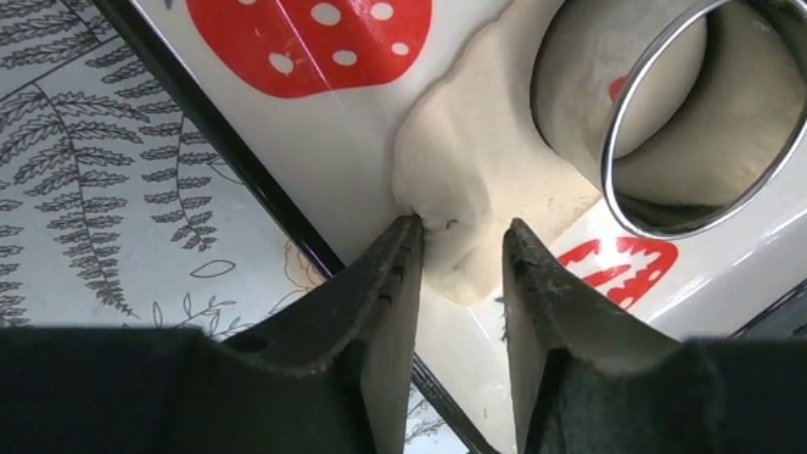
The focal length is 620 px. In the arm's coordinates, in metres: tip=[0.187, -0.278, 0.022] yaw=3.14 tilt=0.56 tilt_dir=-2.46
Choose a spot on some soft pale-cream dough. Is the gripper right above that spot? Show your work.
Soft pale-cream dough: at (478, 171)
Going straight down, the gripper lands at: (449, 220)
Error right in the image ≈ 0.009 m
Error up in the image ≈ 0.011 m
Image right, in the arm's axes = (cos(yaw), sin(yaw)) = (cos(3.14), sin(3.14)) = (-1.000, 0.002)
Image up, in the arm's axes = (-sin(yaw), cos(yaw)) = (-0.002, -1.000)
Move = error right × image right + error up × image up = 0.009 × (-1.000, 0.002) + 0.011 × (-0.002, -1.000) = (-0.009, -0.011) m
New position = tip + move = (0.187, -0.278) + (-0.009, -0.011) = (0.178, -0.289) m
Length of the move = √((-0.009)² + (-0.011)²) = 0.014 m
Lined up (within 0.02 m)? 0.014 < 0.02, so yes
